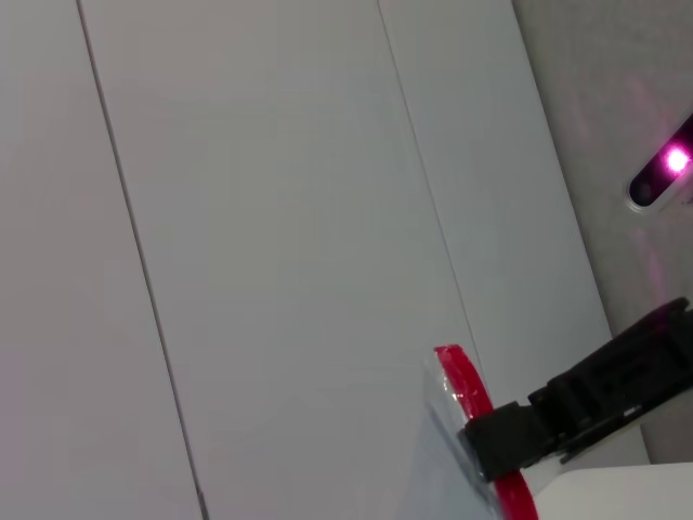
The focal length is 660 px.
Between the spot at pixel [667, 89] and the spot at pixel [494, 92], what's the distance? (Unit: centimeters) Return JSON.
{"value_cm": 17.7}
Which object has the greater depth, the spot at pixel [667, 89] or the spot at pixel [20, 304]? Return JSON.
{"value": "spot at pixel [667, 89]"}
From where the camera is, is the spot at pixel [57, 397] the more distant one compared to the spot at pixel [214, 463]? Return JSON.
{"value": false}
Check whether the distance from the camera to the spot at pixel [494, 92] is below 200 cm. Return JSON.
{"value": true}
